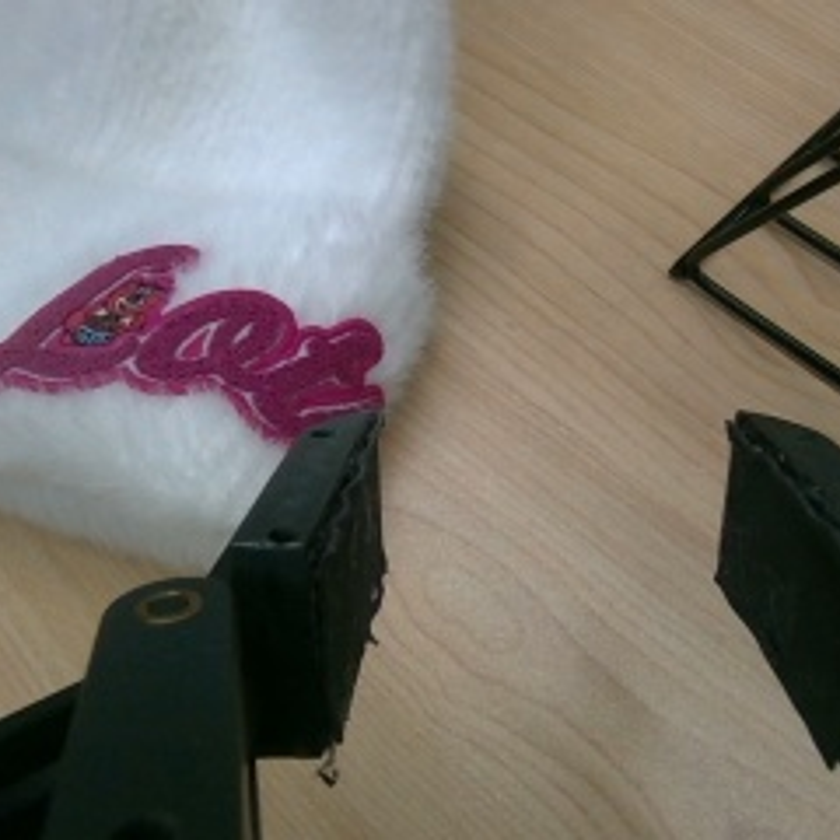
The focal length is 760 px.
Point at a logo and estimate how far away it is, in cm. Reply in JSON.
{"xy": [229, 344], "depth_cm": 14.4}
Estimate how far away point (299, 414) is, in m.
0.144
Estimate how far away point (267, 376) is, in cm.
14.3
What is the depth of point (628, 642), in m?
0.159
